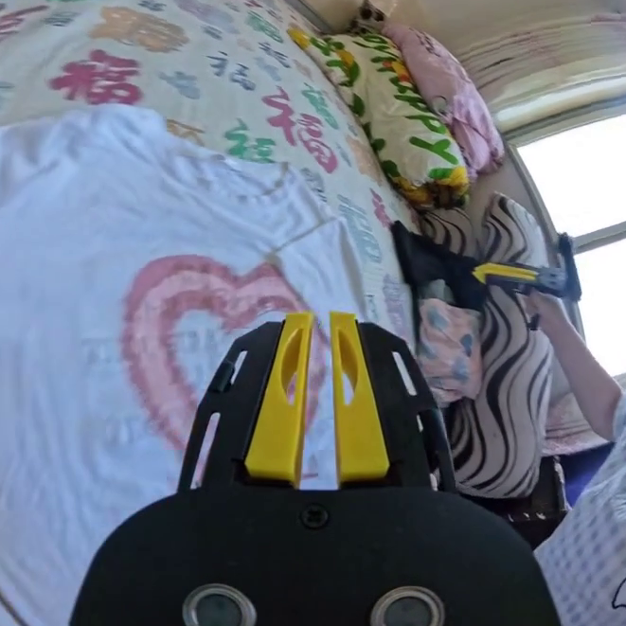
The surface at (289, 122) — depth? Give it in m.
About 0.398 metres.
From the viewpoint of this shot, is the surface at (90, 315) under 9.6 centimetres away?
No.
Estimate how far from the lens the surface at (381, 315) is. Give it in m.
About 0.461 metres.
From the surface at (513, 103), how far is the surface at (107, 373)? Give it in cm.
About 169.0 centimetres.
